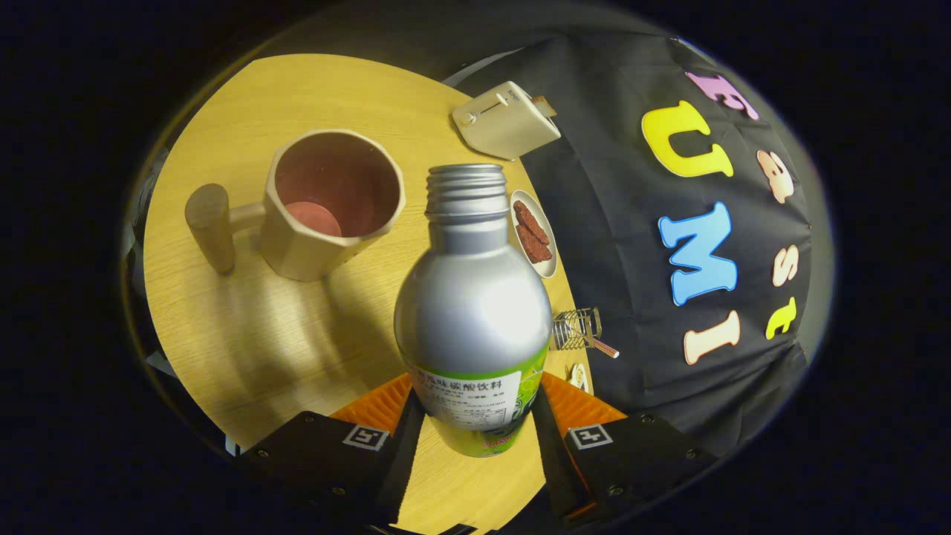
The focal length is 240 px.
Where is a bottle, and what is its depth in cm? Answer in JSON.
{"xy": [473, 312], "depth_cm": 7.2}
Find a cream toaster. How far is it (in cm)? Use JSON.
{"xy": [505, 119], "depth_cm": 34.4}
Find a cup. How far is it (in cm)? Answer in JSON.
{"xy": [334, 204], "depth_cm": 18.4}
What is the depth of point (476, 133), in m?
0.38
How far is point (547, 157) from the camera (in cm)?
68.3
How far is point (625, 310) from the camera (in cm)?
71.1
